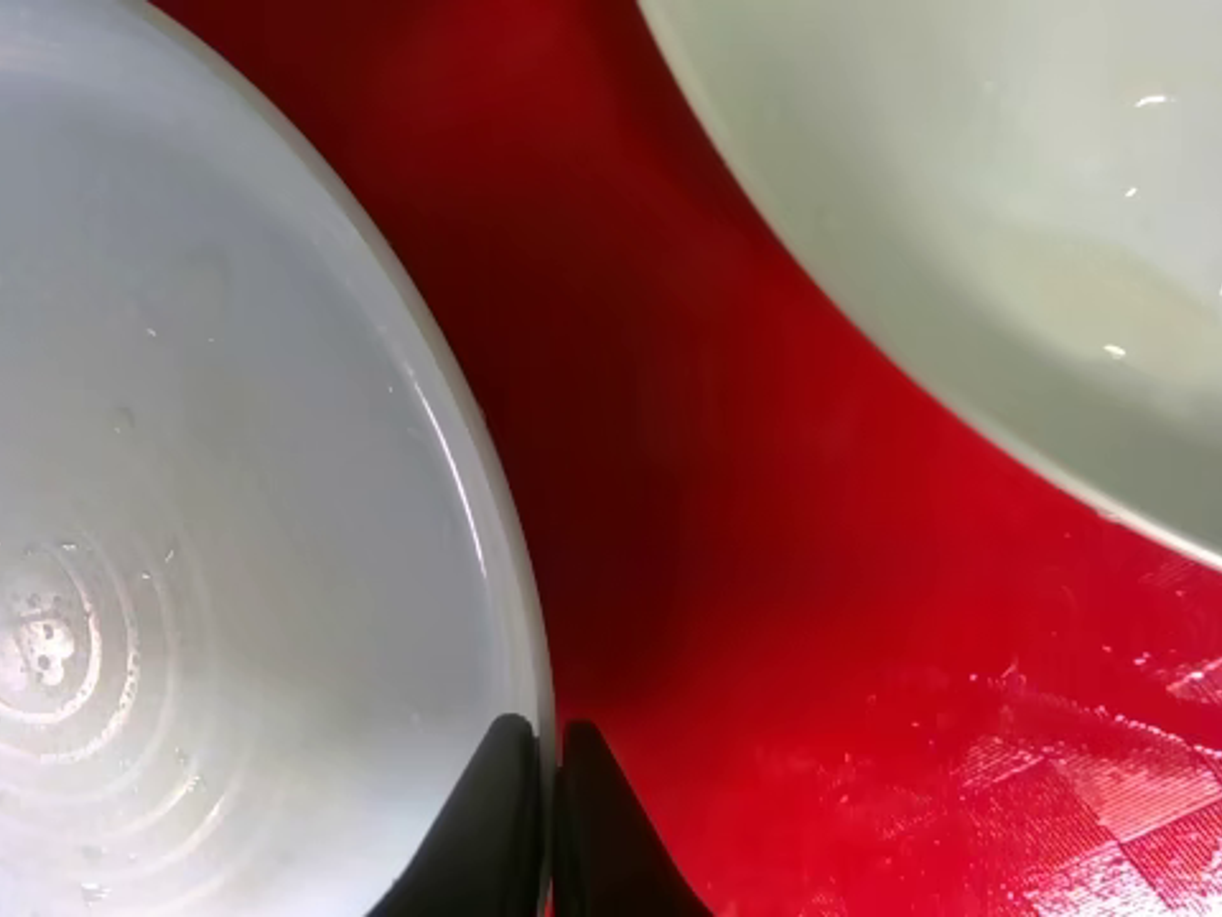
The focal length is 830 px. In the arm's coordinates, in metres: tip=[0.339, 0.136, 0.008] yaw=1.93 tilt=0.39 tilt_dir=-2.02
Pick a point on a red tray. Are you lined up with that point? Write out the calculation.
Red tray: pixel (953, 711)
Spot straight below the gripper: (573, 700)
Offset right in the picture ≈ 0.046 m
Offset up in the picture ≈ 0.004 m
Picture right, in the arm's axes = (cos(yaw), sin(yaw)) = (cos(1.93), sin(1.93)) = (-0.352, 0.936)
Picture up, in the arm's axes = (-sin(yaw), cos(yaw)) = (-0.936, -0.352)
Move = offset right × picture right + offset up × picture up = 0.046 × (-0.352, 0.936) + 0.004 × (-0.936, -0.352) = (-0.020, 0.042) m
New position = tip + move = (0.339, 0.136) + (-0.020, 0.042) = (0.319, 0.178) m
Distance to move = √((-0.020)² + 0.042²) = 0.047 m
Lined up (within 0.02 m)? 0.047 ≥ 0.02, so no
